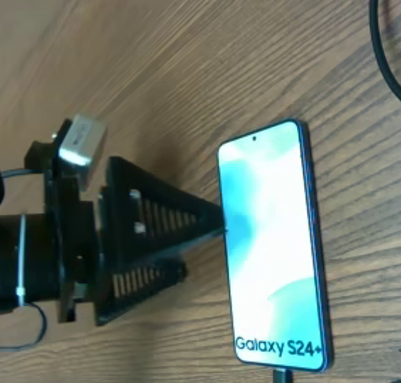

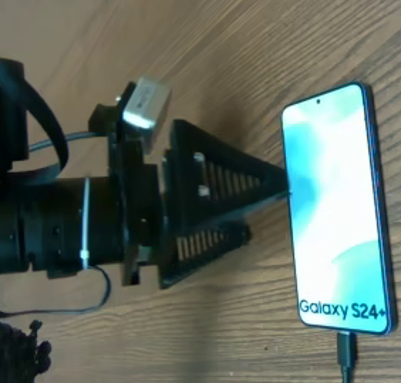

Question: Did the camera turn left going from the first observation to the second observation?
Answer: Yes.

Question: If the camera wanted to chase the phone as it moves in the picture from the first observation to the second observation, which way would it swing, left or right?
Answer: Right.

